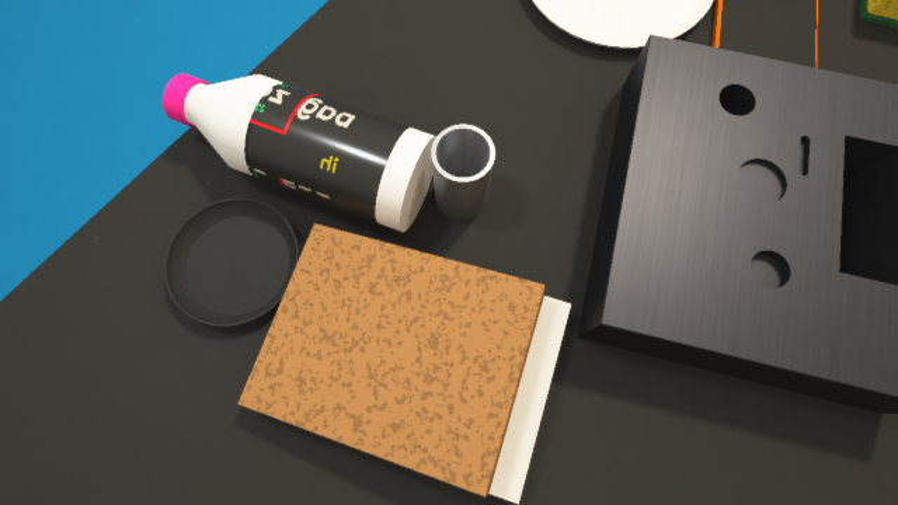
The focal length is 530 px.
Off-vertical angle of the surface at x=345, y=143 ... 83°
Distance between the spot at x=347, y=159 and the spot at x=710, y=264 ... 20 cm
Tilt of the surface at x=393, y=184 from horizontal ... 30°
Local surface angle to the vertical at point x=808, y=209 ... 90°
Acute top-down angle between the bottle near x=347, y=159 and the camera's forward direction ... 68°
